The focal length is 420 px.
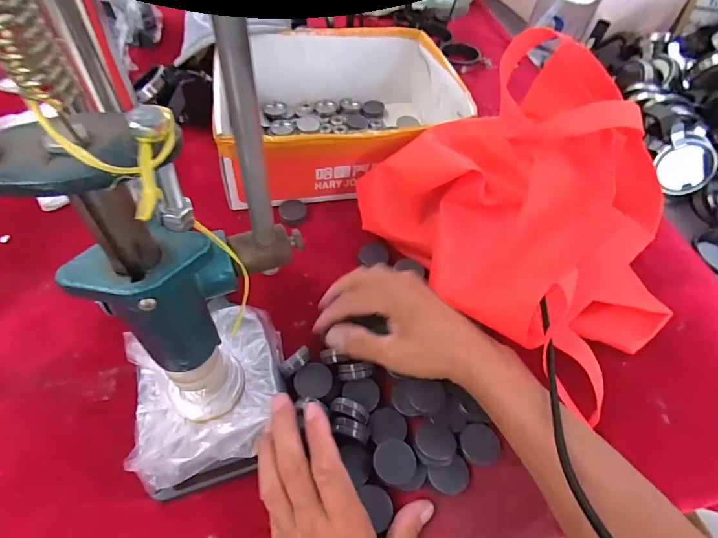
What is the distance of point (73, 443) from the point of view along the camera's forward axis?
12.99 inches

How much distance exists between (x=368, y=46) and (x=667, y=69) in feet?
1.51

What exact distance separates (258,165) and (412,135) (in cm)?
27.5

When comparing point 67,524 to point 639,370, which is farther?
point 639,370

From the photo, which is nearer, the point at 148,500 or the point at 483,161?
the point at 148,500

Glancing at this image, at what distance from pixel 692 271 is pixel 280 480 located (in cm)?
49.9

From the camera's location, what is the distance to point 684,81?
63.1 cm

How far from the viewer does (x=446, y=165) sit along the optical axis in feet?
1.33

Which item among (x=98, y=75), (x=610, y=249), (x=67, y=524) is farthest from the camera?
(x=610, y=249)

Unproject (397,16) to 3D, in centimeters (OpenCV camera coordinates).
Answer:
(7.1, -47.5, 78.8)

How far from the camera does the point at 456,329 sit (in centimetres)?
33.8

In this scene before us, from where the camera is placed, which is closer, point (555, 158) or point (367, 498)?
point (367, 498)

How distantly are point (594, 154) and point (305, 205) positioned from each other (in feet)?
0.98

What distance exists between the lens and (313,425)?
11.94 inches

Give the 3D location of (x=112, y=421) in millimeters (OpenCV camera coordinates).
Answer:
(-210, 130, 348)

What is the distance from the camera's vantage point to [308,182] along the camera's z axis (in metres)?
0.49

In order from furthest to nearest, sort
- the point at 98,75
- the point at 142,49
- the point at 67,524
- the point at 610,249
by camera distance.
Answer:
the point at 142,49 > the point at 610,249 > the point at 67,524 > the point at 98,75

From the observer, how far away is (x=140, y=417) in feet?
1.05

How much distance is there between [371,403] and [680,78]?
2.202 feet

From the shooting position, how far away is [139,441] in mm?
308

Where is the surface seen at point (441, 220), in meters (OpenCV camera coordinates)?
(0.083, -0.049, 0.423)

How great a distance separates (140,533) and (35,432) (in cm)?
12.2

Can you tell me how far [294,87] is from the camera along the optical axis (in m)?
0.61
